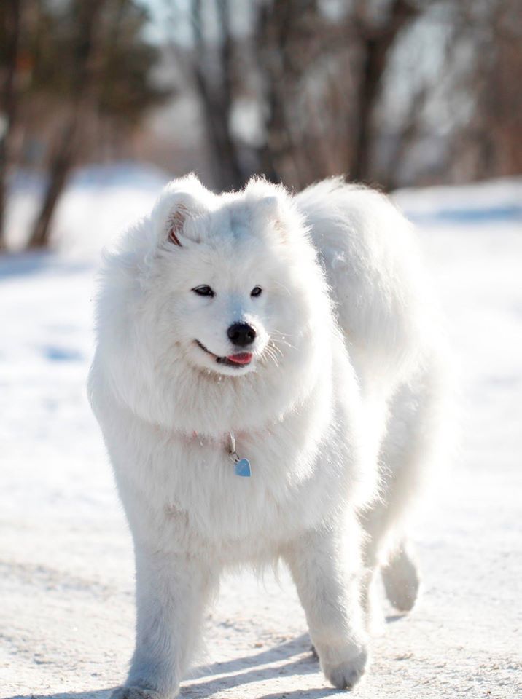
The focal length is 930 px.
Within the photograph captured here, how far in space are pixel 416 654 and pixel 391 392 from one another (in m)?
1.04

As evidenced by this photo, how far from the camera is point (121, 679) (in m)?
3.38

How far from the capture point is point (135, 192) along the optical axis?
1195 inches

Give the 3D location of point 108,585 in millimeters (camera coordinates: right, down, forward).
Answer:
(-710, 1096, 4336)

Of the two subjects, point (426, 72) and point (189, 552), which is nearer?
point (189, 552)

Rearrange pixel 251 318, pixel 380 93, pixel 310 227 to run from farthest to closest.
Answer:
pixel 380 93
pixel 310 227
pixel 251 318

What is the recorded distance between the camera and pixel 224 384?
120 inches

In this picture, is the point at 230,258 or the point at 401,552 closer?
the point at 230,258

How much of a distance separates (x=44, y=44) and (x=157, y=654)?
21.5 m

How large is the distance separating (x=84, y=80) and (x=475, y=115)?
49.1 ft

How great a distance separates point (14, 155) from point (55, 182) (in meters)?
1.53

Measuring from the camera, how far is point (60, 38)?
898 inches

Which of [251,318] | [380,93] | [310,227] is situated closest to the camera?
[251,318]

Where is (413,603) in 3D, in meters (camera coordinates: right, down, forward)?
(0.68, 1.12, 4.12)

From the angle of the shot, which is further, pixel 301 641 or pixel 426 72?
pixel 426 72

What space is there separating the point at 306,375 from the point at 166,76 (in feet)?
104

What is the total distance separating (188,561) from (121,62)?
23508mm

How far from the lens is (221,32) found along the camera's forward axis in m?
15.4

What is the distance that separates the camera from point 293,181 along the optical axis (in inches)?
648

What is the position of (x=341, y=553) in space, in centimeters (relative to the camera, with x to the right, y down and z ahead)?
(29, 72, 330)

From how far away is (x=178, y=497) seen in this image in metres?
3.06

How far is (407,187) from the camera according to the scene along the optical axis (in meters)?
26.3

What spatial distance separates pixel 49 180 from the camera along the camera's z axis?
17484mm
